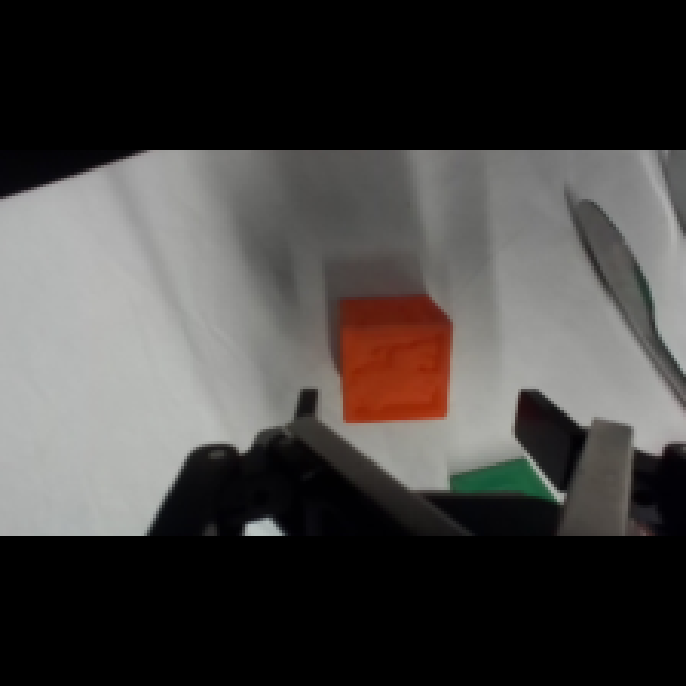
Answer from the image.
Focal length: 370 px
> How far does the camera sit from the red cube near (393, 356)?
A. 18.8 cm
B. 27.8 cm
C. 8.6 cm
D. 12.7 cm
A
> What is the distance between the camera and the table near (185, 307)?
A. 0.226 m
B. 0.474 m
A
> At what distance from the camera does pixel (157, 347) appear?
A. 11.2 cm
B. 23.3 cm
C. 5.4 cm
B
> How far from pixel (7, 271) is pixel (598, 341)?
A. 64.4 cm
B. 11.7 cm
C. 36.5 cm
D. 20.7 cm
C
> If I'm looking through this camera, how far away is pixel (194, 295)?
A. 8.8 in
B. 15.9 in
A
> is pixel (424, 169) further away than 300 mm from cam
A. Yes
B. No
B
